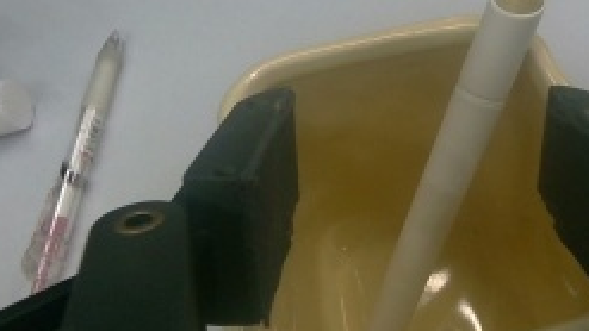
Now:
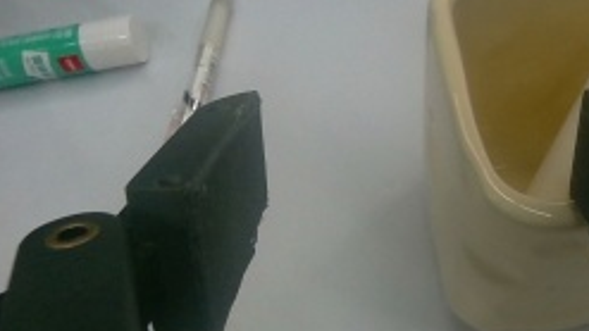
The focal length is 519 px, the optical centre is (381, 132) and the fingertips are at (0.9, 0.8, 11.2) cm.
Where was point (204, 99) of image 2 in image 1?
[86, 169]
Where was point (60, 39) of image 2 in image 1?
out of view
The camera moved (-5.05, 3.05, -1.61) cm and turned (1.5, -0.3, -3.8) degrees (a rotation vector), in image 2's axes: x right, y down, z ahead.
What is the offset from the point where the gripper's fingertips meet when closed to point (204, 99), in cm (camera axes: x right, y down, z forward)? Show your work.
Same point in image 1: (86, 169)
Lens distortion: small
Without the rotation = (86, 169) rotated by (-1.5, 0.3, 3.8) degrees = (87, 163)
Disparity in x = 87 - 204 = -117 px
Pixels from centre = 87 - 381 = -294 px
Depth = (focal length · move right - pixels from centre · move ahead) / disparity = (519 · (-5.05) - (-294) · (-1.61)) / (-117) = (-2620.95 - 473.34) / (-117) = -3094.29 / (-117) = 26.4 cm
Right of the camera = (x - centre x) · depth / focal length = (204 - 381) · 26.4 / 519 = -9.0 cm
Down from the camera = (y - centre y) · depth / focal length = (99 - 132) · 26.4 / 519 = -1.7 cm
From the fingertips = (right, down, depth) - fingertips = (-9.0, -1.7, 26.4) - (0.9, 0.8, 11.2) = (-9.9, -2.5, 15.2) cm
Between the fingers? no
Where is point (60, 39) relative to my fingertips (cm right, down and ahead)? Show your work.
Same point in image 1: out of view, so can't triangulate
Depth by eye ≈ 25.6 cm
Right of the camera ≈ -16.0 cm
Down from the camera ≈ -4.7 cm
From the fingertips = (right, down, depth) - fingertips = (-16.0, -4.7, 25.6) - (0.9, 0.8, 11.2) = (-16.9, -5.5, 14.4) cm
Between the fingers? no
